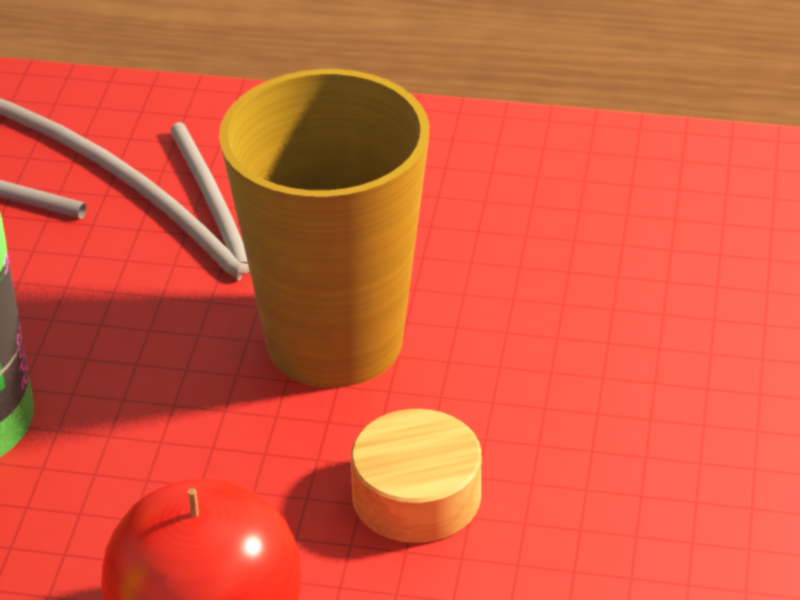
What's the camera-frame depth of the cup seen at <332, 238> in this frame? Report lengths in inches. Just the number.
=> 29.1
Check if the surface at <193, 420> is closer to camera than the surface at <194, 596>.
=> no
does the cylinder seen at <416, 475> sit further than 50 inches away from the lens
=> no
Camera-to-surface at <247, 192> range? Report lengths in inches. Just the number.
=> 29.1
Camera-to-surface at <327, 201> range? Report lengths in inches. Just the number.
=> 28.6
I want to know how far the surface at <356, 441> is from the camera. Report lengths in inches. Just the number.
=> 29.4
